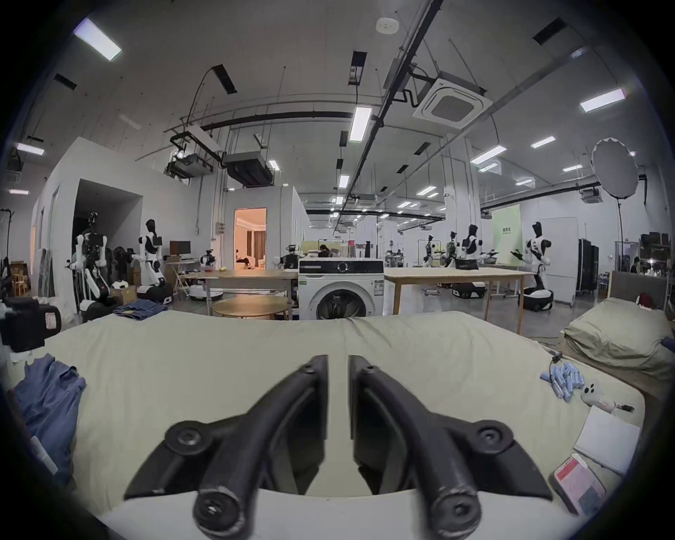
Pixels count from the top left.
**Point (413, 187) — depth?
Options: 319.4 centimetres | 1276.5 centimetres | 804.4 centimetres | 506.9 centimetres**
804.4 centimetres

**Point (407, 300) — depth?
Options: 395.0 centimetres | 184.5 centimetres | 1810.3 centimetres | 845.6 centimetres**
395.0 centimetres

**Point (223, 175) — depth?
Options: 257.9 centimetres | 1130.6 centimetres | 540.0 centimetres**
540.0 centimetres

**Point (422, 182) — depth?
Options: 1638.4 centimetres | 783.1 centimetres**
783.1 centimetres

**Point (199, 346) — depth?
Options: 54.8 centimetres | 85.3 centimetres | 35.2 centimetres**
54.8 centimetres

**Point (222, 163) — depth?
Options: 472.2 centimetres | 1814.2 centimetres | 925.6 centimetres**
472.2 centimetres

